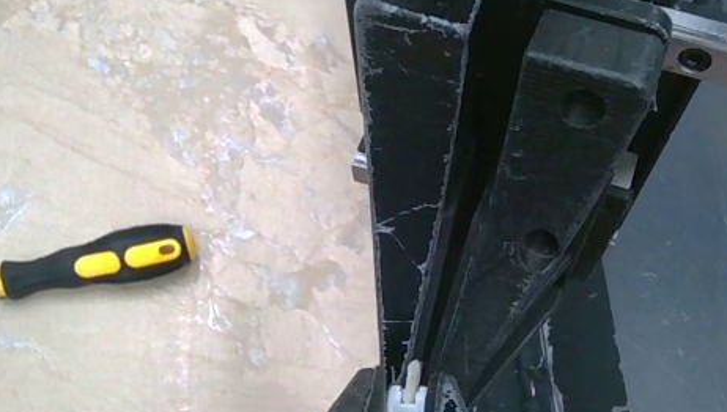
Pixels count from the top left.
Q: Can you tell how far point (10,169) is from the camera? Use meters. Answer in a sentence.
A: Point (10,169) has a depth from the camera of 0.429 meters.
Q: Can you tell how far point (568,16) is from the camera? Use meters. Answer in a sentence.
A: Point (568,16) has a depth from the camera of 0.114 meters.
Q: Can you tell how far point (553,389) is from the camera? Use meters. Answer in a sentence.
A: Point (553,389) has a depth from the camera of 0.405 meters.
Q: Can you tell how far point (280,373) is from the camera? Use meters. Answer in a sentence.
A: Point (280,373) has a depth from the camera of 0.393 meters.
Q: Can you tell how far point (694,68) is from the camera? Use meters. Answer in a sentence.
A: Point (694,68) has a depth from the camera of 0.124 meters.
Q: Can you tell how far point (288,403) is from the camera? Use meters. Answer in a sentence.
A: Point (288,403) has a depth from the camera of 0.386 meters.
